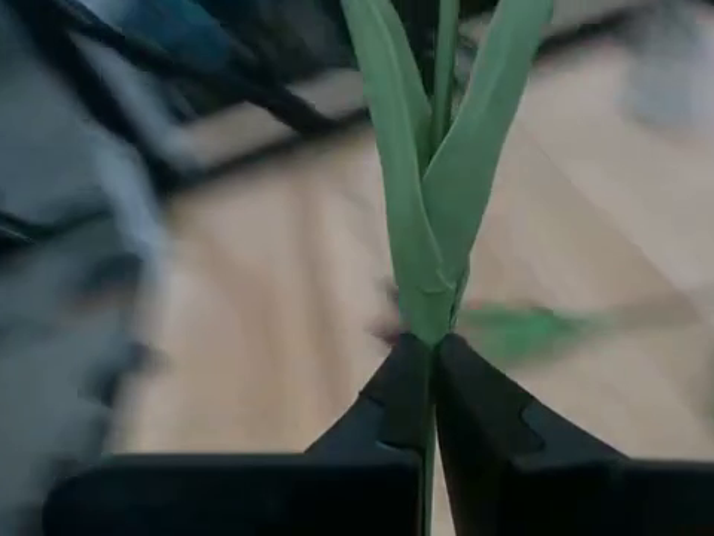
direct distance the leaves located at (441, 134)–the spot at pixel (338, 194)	0.40 metres.
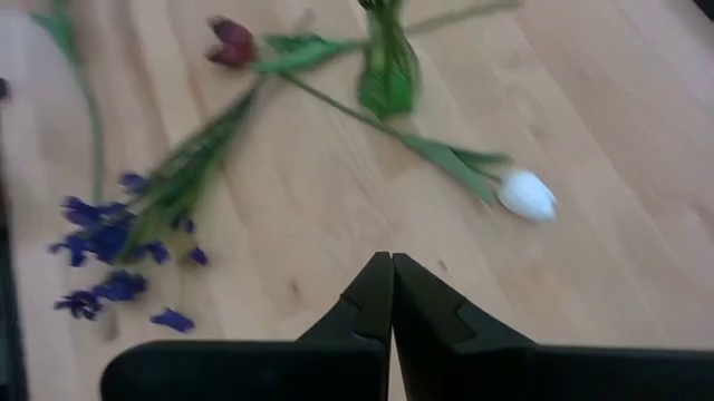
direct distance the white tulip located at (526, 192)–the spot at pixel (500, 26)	0.19 metres.
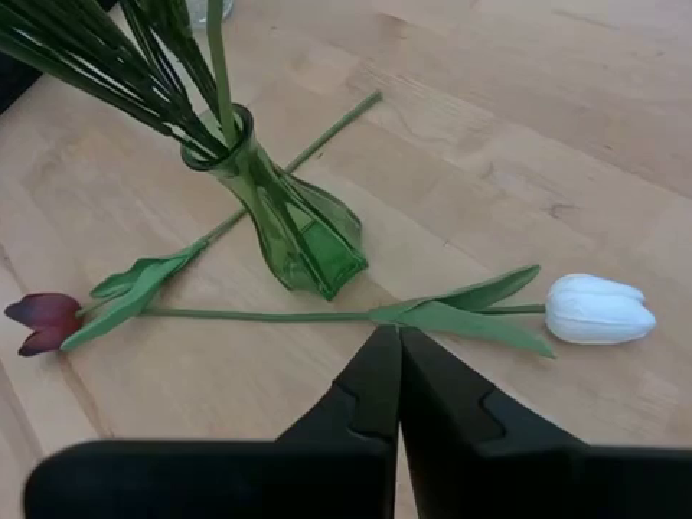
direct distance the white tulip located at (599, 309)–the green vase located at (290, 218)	0.16 metres.
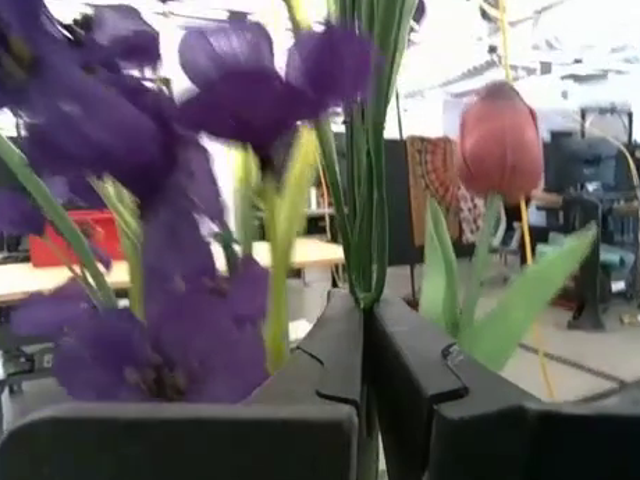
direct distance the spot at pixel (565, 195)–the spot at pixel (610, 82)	1.40 metres.
